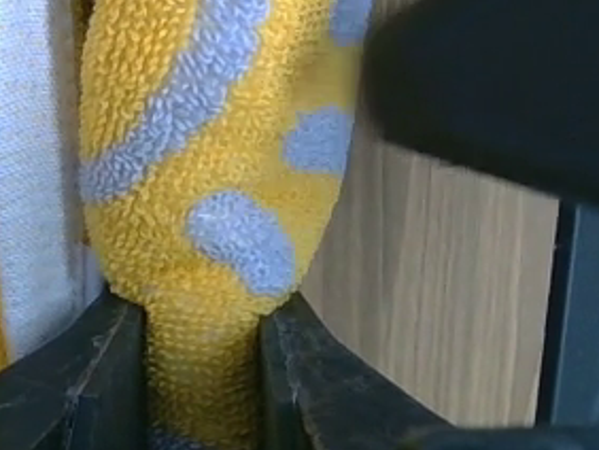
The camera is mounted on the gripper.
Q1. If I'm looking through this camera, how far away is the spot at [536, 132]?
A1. 8.5cm.

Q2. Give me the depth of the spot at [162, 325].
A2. 11.9cm.

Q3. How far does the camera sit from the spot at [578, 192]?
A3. 8.5cm.

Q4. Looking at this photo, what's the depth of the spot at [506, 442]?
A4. 3.5cm.

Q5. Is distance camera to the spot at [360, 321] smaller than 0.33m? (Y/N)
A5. Y.

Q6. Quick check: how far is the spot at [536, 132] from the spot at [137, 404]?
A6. 7.1cm.

